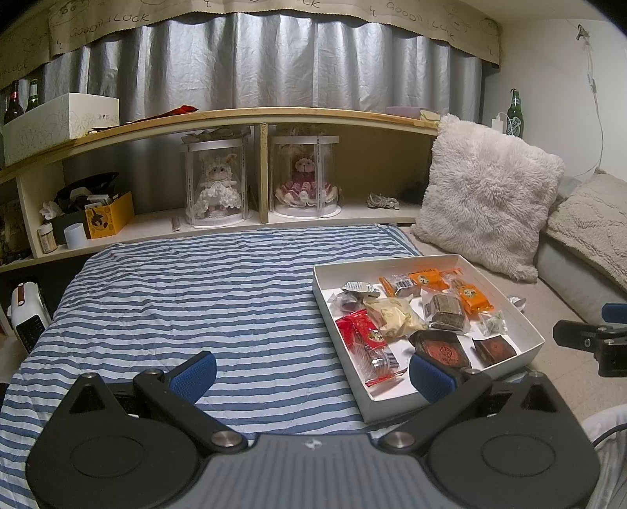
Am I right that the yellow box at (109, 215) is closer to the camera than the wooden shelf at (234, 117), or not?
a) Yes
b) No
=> b
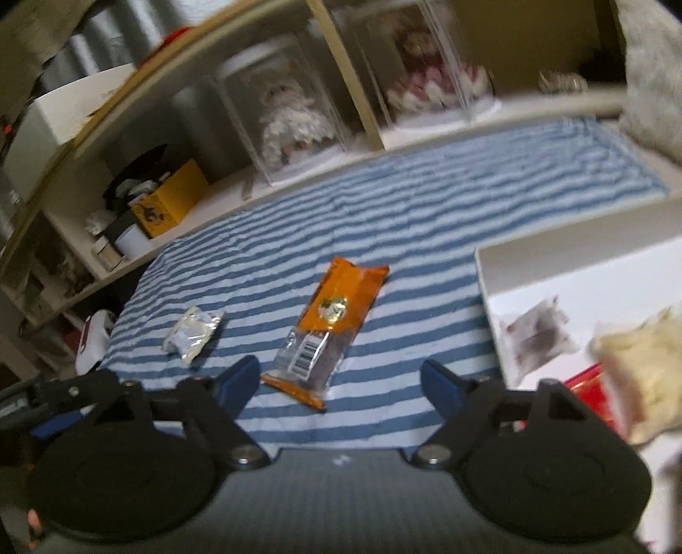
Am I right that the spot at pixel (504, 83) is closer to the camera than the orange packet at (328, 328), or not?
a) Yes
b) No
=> b
